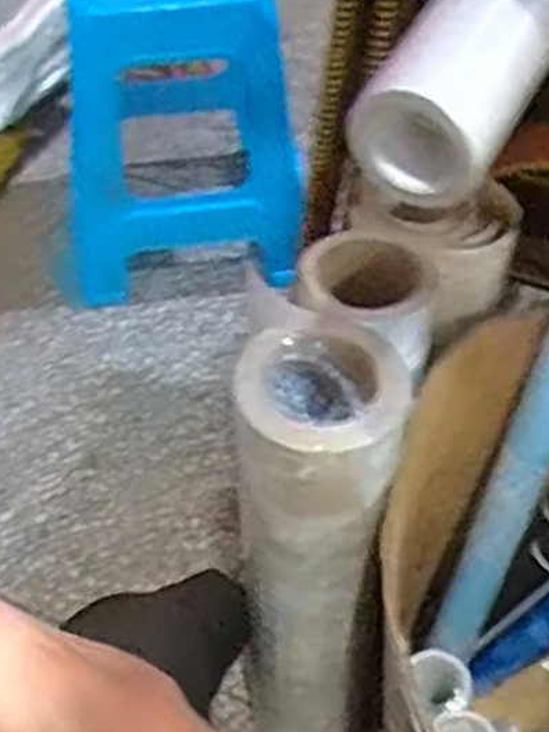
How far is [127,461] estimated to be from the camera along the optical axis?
1370 millimetres

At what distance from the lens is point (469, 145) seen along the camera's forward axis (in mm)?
346

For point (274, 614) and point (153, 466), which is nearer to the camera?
point (274, 614)

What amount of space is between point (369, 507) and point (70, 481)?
78.1 centimetres

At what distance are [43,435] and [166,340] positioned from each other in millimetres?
261

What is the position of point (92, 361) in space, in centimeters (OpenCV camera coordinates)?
(-28.9, -0.6, 151.7)

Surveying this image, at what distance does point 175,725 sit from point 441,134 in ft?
0.76

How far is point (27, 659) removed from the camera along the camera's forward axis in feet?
1.08

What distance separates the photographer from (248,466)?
64.0 cm

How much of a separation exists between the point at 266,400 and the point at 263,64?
3.327 ft

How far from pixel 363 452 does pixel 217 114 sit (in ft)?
4.91

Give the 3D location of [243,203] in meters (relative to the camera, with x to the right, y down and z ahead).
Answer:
(-0.051, -0.272, 1.612)

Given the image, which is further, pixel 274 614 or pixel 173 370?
pixel 173 370

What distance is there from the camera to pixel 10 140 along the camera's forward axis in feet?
5.77

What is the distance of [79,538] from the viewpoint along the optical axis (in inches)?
49.98

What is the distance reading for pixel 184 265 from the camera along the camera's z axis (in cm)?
166.0

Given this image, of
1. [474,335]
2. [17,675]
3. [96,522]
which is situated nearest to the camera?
[17,675]

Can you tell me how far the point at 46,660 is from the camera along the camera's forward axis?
334mm

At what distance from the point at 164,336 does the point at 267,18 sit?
1.671 feet

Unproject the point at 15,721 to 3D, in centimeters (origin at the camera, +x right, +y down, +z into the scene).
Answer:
(-8.7, 12.0, 31.7)

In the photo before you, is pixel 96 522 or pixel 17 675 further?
pixel 96 522

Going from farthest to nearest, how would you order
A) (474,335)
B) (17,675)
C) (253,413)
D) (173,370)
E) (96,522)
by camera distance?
(173,370), (96,522), (474,335), (253,413), (17,675)

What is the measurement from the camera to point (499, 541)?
2.860 ft
